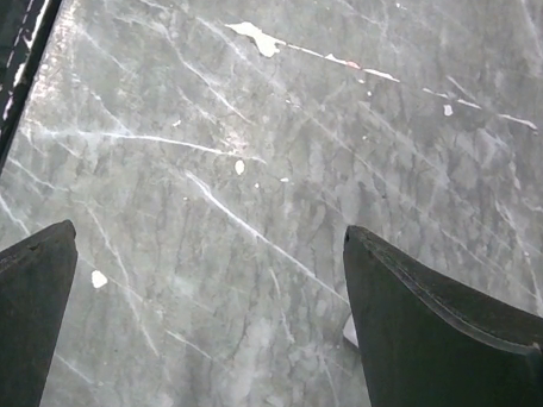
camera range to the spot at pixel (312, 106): 327 millimetres.
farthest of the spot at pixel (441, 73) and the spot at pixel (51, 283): The spot at pixel (441, 73).
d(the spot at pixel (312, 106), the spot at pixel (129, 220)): 134 millimetres.
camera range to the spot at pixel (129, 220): 301 millimetres.
